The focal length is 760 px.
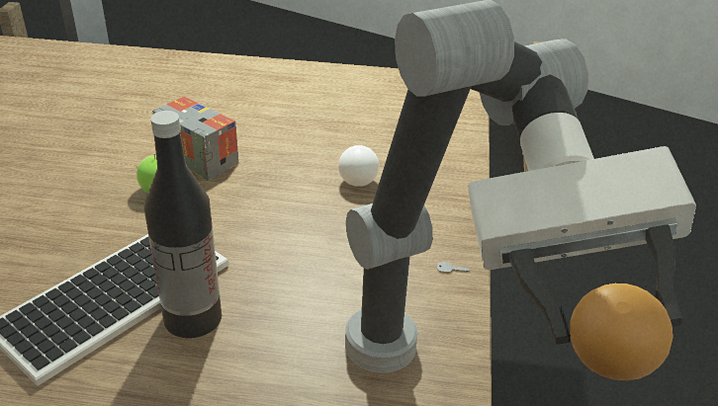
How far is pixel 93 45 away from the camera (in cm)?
165.2

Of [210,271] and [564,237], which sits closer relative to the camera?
[564,237]

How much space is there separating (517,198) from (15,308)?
69.7 centimetres

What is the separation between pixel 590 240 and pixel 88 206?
0.847 meters

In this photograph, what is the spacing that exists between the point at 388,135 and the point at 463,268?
0.378 m

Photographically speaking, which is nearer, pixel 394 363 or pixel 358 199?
pixel 394 363

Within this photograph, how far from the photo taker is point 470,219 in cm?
118.2

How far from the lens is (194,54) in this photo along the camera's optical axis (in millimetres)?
1630

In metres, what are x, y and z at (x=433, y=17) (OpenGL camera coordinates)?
(0.059, 0.147, -0.602)

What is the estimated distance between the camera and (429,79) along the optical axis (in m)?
0.610

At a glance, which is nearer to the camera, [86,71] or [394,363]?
[394,363]

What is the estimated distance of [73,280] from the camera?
1016mm

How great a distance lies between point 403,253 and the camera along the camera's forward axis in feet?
2.718

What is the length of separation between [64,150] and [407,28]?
2.892ft

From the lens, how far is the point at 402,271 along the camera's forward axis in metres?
0.856

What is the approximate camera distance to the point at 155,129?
808 mm

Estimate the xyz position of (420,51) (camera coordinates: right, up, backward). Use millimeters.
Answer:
(50, 122, -612)
